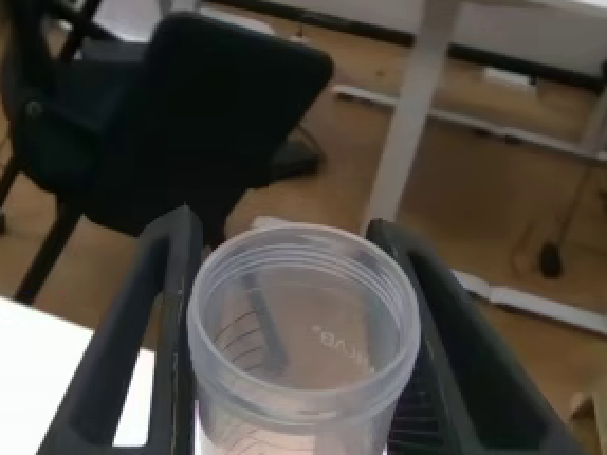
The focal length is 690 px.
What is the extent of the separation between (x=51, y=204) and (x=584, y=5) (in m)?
1.24

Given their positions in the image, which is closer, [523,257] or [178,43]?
[178,43]

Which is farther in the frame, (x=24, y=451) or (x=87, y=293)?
(x=87, y=293)

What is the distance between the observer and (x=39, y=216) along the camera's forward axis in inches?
64.54

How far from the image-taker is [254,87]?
0.90m

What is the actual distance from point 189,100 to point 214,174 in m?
0.12

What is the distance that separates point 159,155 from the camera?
91.3 cm

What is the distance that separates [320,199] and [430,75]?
592 millimetres

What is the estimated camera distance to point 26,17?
2.872 feet

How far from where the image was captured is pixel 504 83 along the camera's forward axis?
2915 millimetres

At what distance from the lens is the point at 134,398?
0.36 m

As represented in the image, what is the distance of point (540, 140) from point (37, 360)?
7.619 ft

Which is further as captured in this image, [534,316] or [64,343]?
[534,316]

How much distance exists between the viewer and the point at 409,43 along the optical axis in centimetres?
313.6

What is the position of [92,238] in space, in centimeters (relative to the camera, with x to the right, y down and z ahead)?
(-51.0, 2.5, 160.7)

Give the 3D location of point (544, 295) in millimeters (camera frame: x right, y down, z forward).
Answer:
(588, 170, 1756)

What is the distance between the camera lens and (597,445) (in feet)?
4.44
